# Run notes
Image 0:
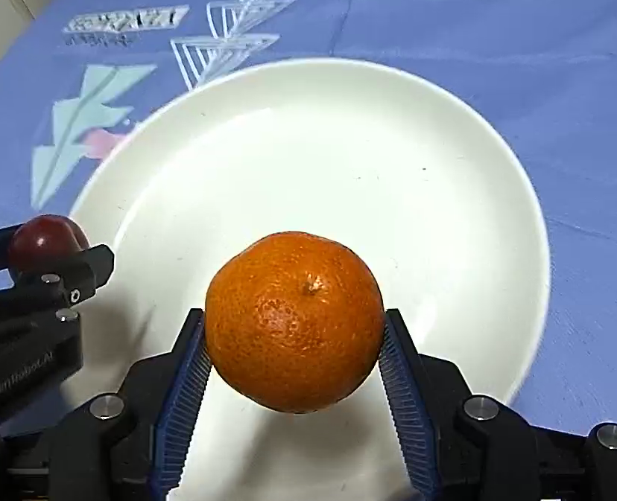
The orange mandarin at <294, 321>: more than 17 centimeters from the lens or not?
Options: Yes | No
No
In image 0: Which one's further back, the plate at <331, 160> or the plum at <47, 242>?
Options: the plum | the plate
the plate
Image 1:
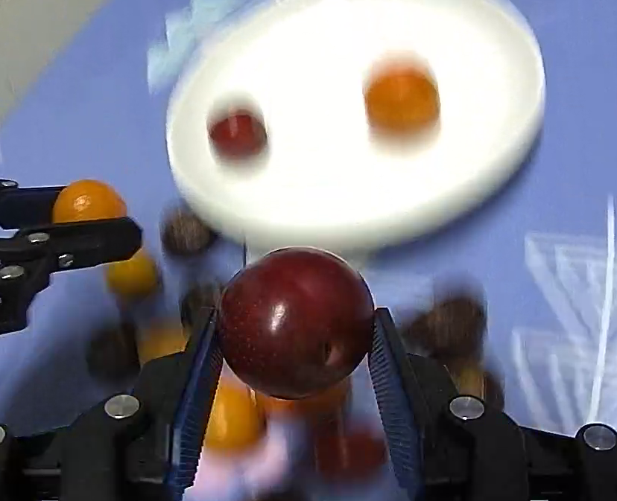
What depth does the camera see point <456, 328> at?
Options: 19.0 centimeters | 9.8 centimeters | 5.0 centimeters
19.0 centimeters
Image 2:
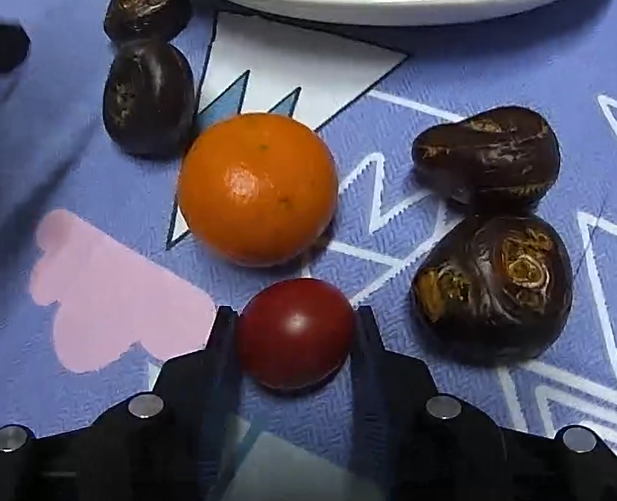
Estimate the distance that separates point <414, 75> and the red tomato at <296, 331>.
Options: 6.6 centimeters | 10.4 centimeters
10.4 centimeters
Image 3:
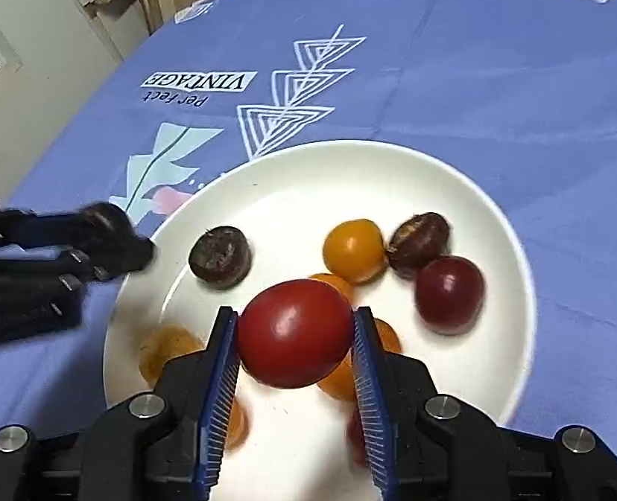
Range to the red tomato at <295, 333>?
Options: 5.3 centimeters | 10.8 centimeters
10.8 centimeters
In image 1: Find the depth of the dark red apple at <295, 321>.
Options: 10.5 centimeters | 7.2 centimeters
10.5 centimeters
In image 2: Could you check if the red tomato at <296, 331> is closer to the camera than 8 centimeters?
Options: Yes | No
No
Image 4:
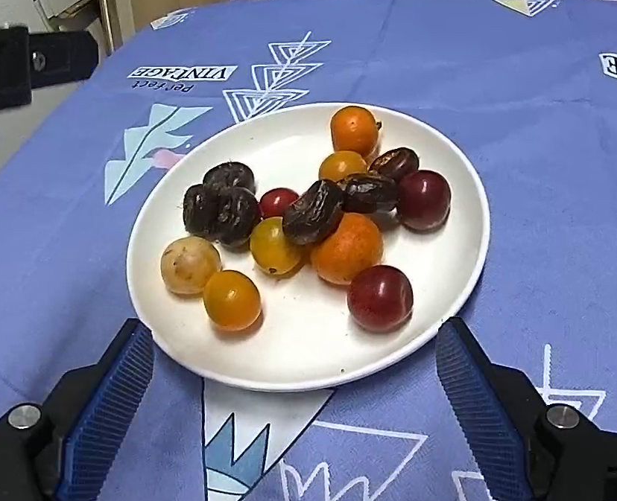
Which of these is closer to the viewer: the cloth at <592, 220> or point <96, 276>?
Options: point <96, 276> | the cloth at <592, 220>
the cloth at <592, 220>
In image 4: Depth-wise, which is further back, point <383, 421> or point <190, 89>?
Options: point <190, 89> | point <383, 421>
point <190, 89>
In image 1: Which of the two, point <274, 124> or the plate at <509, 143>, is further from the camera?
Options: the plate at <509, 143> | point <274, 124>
point <274, 124>
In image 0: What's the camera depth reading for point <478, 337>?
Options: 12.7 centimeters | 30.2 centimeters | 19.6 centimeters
19.6 centimeters
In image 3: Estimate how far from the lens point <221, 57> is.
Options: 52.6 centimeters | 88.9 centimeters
52.6 centimeters
